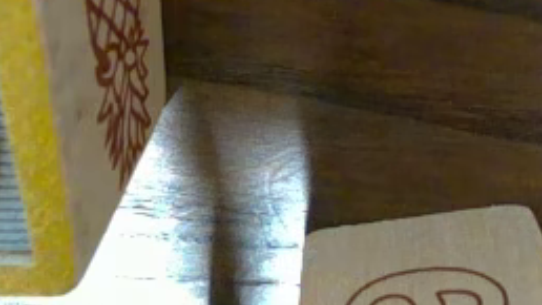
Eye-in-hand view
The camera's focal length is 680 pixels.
Give me the direct distance from pixel <108, 291> to pixel <402, 118>. [inches] Round it. Tell me briefly. Approximately 2 inches.
Determine whether pixel <379, 118> is positioned at a distance of less than 7 inches from the camera. yes
Tell me the distance from the viewpoint to pixel <395, 1>. [inches] Round it. Tell me briefly. Approximately 3 inches.
At what distance from the camera does pixel <486, 186> appear? [inches] Round it. Tell me briefly. It's roughly 3 inches from the lens.
Estimate the camera's range to pixel <410, 102>. [inches] Round it. Tell me briefly. Approximately 3 inches.
Pixel <395, 1> and pixel <486, 186>: distance? [inches] Round it. Tell me briefly. That's roughly 1 inch.
Work out how far pixel <360, 245> is from the camera's viewpoint. [inches] Round it. Tell me briefly. Depth: 3 inches.
How far is pixel <108, 291> from me, looking through this camera? [inches] Round it. Tell me briefly. It's roughly 4 inches from the lens.
